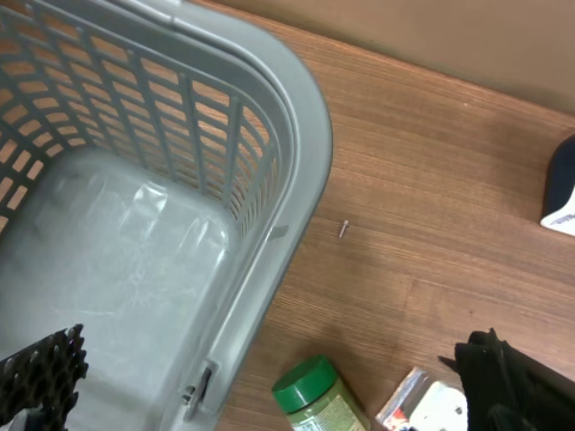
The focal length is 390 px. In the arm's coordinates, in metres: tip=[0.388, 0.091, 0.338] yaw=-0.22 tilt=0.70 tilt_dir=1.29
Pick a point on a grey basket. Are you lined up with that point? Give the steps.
Grey basket: at (44, 89)
Spot straight below the gripper: (258, 337)
Gap right in the picture ≈ -0.190 m
Gap up in the picture ≈ 0.199 m
Picture right, in the arm's axes = (cos(yaw), sin(yaw)) = (cos(-0.22), sin(-0.22)) = (0.976, -0.218)
Picture up, in the arm's axes = (-sin(yaw), cos(yaw)) = (0.218, 0.976)
Move = gap right × picture right + gap up × picture up = -0.190 × (0.976, -0.218) + 0.199 × (0.218, 0.976) = (-0.142, 0.236) m
New position = tip + move = (0.388, 0.091) + (-0.142, 0.236) = (0.246, 0.327) m
Length of the move = √((-0.142)² + 0.236²) = 0.275 m
Lined up (within 0.02 m)? 0.275 ≥ 0.02, so no
